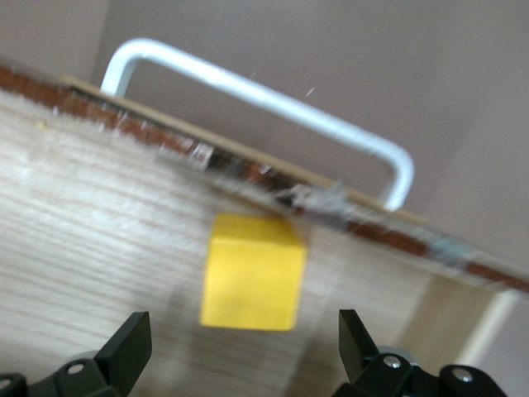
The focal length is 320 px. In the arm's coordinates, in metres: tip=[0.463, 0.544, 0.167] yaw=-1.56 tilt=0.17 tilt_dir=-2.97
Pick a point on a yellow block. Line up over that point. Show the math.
Yellow block: at (256, 255)
Spot straight below the gripper: (245, 316)
Error right in the image ≈ 0.006 m
Error up in the image ≈ 0.040 m
Image right, in the arm's axes = (cos(yaw), sin(yaw)) = (cos(-1.56), sin(-1.56)) = (0.011, -1.000)
Image up, in the arm's axes = (-sin(yaw), cos(yaw)) = (1.000, 0.011)
Move = error right × image right + error up × image up = 0.006 × (0.011, -1.000) + 0.040 × (1.000, 0.011) = (0.040, -0.006) m
New position = tip + move = (0.463, 0.544) + (0.040, -0.006) = (0.503, 0.538) m
Distance to move = √(0.040² + (-0.006)²) = 0.040 m
Lined up before the move (within 0.02 m)? 0.040 ≥ 0.02, so no
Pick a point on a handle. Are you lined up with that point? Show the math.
Handle: at (136, 50)
Spot straight below the gripper: (245, 316)
Error right in the image ≈ -0.045 m
Error up in the image ≈ 0.128 m
Image right, in the arm's axes = (cos(yaw), sin(yaw)) = (cos(-1.56), sin(-1.56)) = (0.011, -1.000)
Image up, in the arm's axes = (-sin(yaw), cos(yaw)) = (1.000, 0.011)
Move = error right × image right + error up × image up = -0.045 × (0.011, -1.000) + 0.128 × (1.000, 0.011) = (0.128, 0.046) m
New position = tip + move = (0.463, 0.544) + (0.128, 0.046) = (0.591, 0.590) m
Distance to move = √(0.128² + 0.046²) = 0.136 m
Lined up (within 0.02 m)? 0.136 ≥ 0.02, so no
